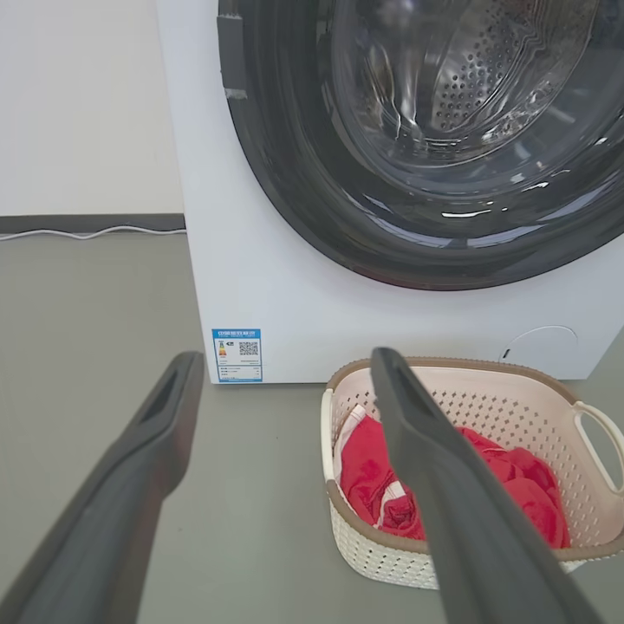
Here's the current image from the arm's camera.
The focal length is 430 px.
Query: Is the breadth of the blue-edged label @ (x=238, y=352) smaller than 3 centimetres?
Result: no
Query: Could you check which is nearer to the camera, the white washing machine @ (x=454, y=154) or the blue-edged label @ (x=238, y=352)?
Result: the white washing machine
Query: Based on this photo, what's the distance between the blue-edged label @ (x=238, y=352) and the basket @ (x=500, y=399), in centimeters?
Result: about 34.0 centimetres
